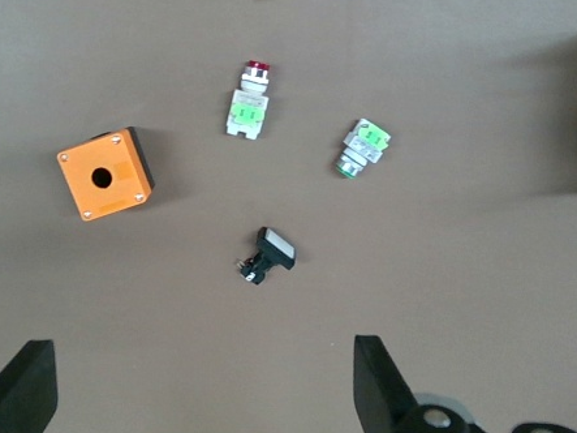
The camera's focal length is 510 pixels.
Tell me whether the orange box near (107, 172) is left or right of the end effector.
left
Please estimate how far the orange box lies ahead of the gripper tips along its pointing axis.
37.0 centimetres
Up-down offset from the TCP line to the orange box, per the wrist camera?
1.5 centimetres up
